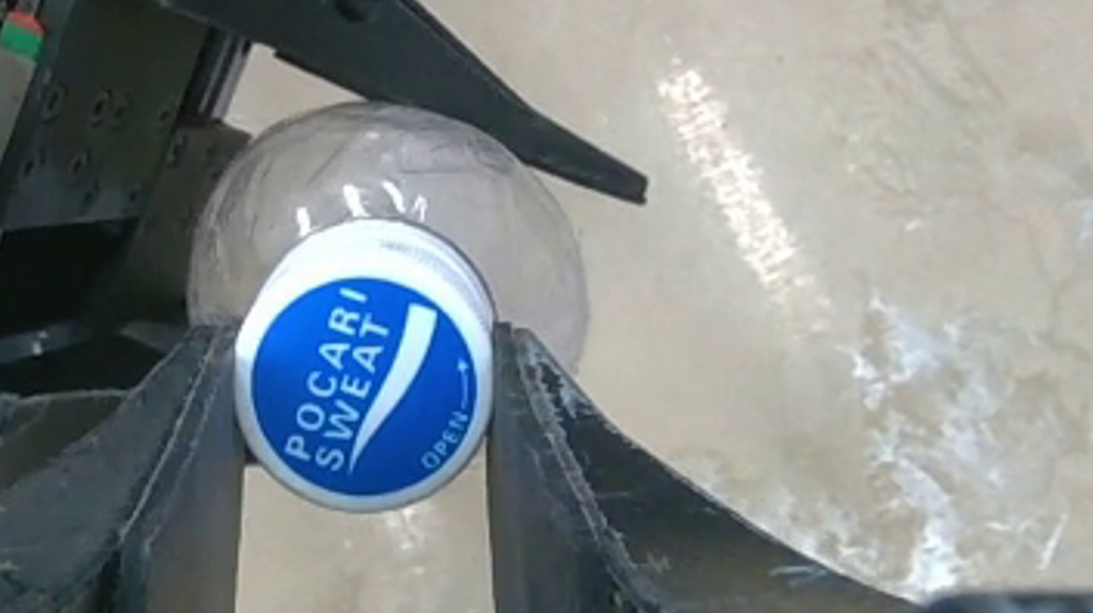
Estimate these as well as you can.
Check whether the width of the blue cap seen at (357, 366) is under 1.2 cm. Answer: no
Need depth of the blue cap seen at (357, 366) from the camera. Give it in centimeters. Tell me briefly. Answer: Looks like 13.1 cm.
